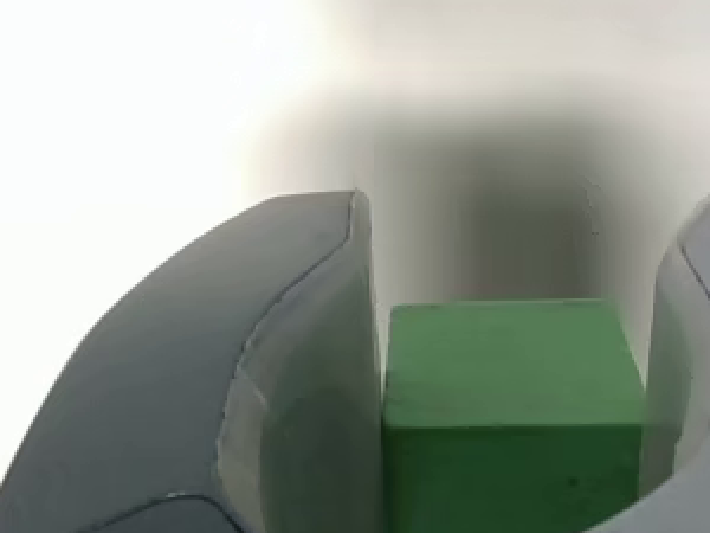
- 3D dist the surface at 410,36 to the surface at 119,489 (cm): 16
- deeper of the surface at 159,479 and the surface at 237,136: surface at 237,136
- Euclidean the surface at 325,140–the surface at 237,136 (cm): 2
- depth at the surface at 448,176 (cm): 23
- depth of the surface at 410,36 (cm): 22
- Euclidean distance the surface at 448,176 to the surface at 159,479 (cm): 16
